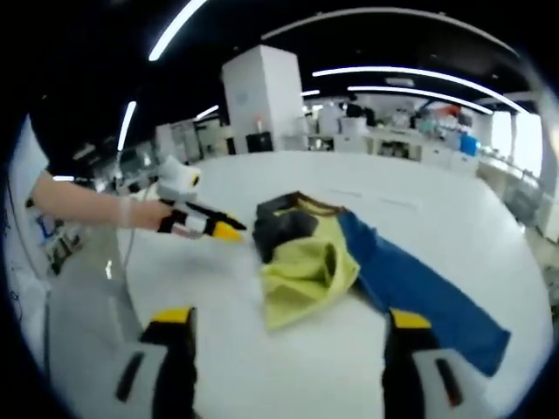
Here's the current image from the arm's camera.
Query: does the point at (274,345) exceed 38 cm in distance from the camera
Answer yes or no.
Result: no
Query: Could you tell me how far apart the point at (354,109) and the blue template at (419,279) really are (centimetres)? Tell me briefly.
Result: About 426.7 cm apart.
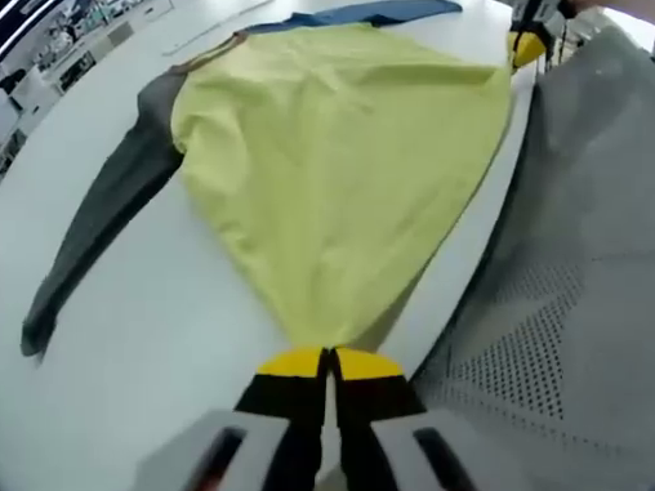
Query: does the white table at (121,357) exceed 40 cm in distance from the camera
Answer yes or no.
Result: no
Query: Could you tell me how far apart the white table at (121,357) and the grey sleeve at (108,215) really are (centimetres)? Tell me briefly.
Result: About 14.1 cm apart.
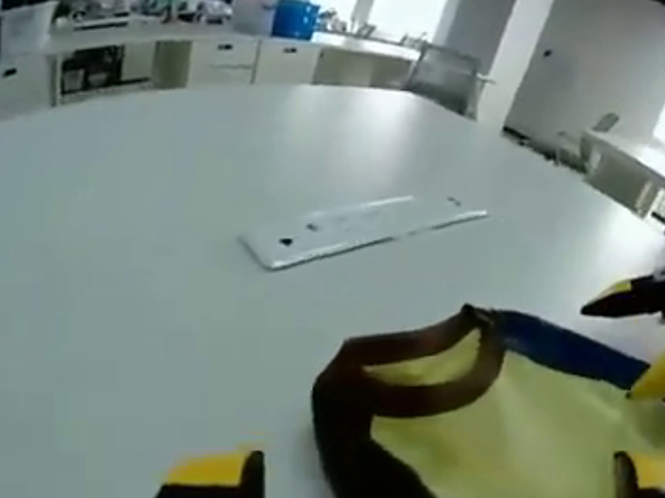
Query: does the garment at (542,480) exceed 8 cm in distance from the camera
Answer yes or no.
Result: yes
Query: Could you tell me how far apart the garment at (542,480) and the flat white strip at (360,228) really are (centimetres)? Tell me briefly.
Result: About 26.4 cm apart.
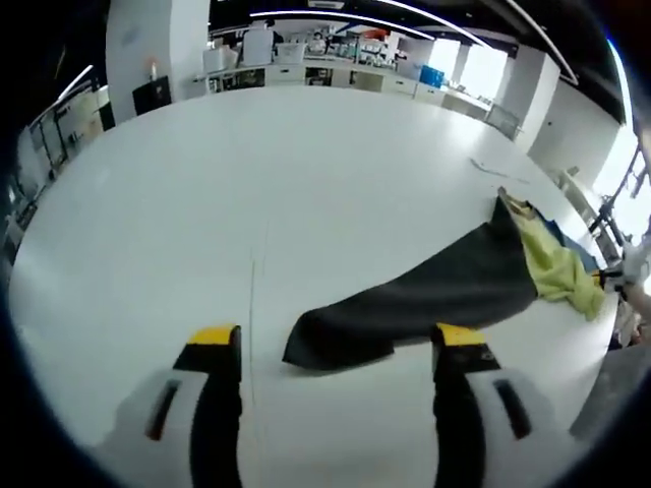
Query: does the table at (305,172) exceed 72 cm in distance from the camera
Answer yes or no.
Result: no
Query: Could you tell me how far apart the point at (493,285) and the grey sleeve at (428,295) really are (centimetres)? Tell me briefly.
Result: About 10.1 cm apart.
